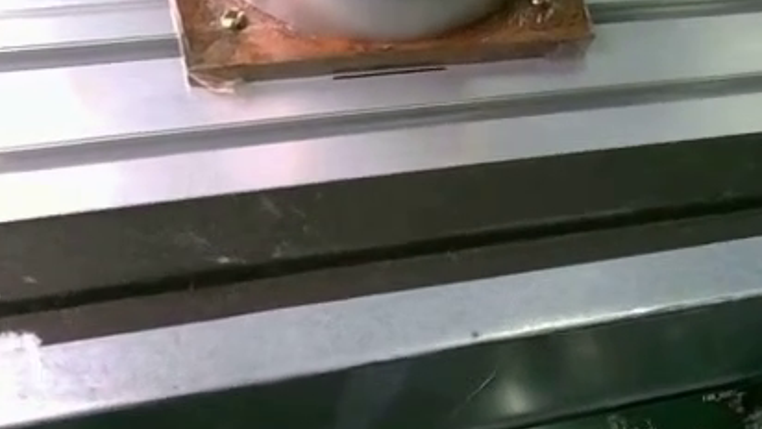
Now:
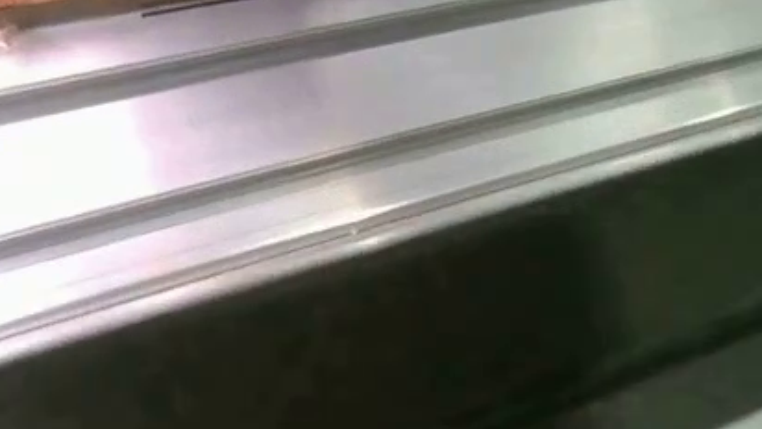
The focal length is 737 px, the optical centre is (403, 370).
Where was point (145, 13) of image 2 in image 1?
[336, 77]
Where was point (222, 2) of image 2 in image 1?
[395, 74]
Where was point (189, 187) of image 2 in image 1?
hidden
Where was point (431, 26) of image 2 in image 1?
[560, 106]
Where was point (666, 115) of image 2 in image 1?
hidden
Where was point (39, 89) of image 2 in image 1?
[250, 126]
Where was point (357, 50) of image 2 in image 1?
[496, 120]
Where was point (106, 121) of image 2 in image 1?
[294, 154]
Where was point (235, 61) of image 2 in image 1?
[398, 119]
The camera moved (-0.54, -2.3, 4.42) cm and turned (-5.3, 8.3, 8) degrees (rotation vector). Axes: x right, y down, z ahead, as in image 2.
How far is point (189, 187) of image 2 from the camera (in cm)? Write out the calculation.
Match in image 1: hidden, so can't triangulate
Estimated depth: about 20.5 cm
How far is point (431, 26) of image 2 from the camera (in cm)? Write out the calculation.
Match in image 1: (560, 106)
Lens distortion: small
With the camera's turn undone = (560, 106) rotated by (5.3, -8.3, -8) degrees = (412, 19)
Disparity in x = 412 - 431 = -19 px
Pixels from centre = 412 - 403 = 9 px
Depth = (focal length * move right - pixels from centre * move ahead) / disparity = (737 * (-0.54) - 9 * 4.42) / (-19) = (-397.98 - 39.78) / (-19) = -437.76 / (-19) = 23.0 cm
